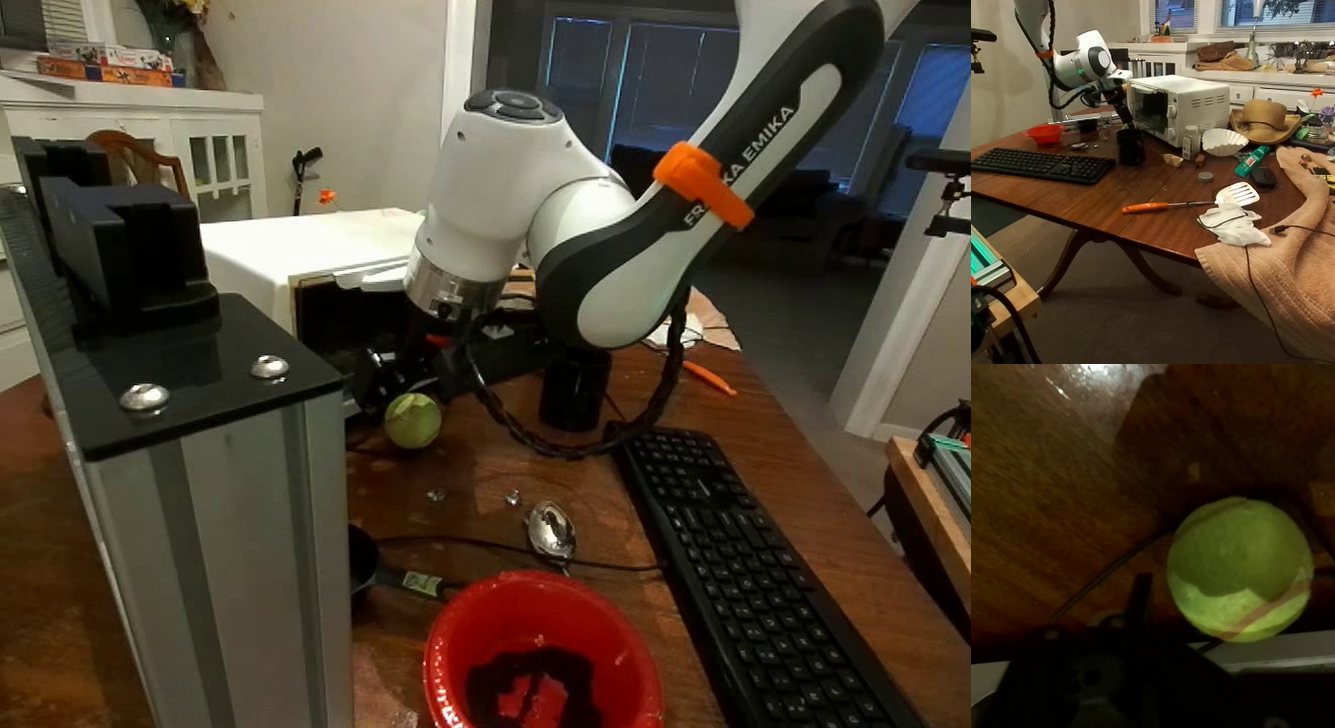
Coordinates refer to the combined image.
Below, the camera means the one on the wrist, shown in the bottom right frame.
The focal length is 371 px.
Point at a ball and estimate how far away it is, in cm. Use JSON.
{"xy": [1240, 566], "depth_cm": 14.0}
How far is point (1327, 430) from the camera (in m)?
0.16
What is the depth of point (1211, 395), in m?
0.15
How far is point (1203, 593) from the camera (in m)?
0.15
